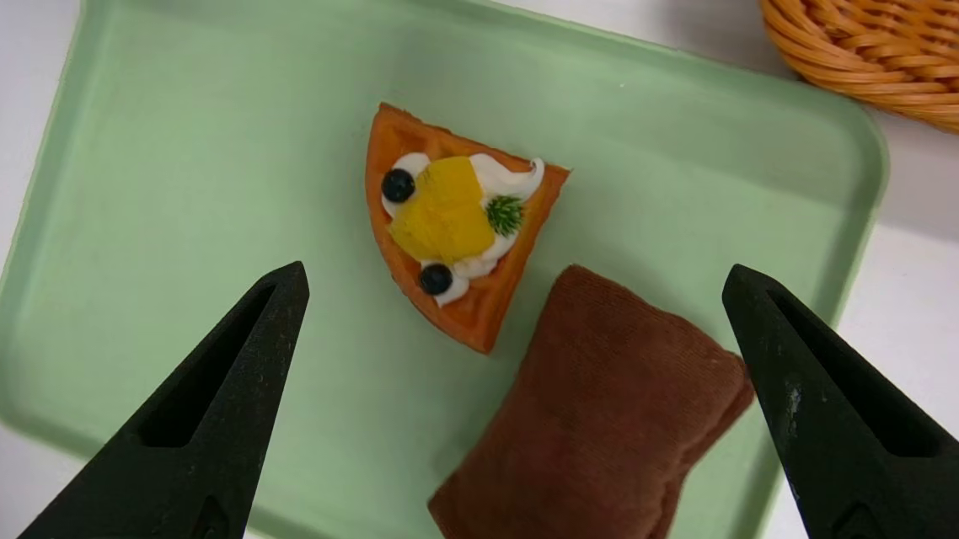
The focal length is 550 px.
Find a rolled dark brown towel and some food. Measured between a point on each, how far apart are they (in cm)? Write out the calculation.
Rolled dark brown towel: at (597, 445), depth ~ 18.6 cm
Food: at (463, 245), depth ~ 20.5 cm
Gap in the image plane ~ 8.4 cm
Depth gap = 20.5 - 18.6 = 1.9 cm
Straight-line distance = sqrt(gap in the image plane**2 + depth gap**2) = sqrt(8.4**2 + 1.9**2) = 8.6 cm
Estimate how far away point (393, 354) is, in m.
0.261
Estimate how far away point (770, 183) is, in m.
0.240
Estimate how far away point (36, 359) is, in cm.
28.6
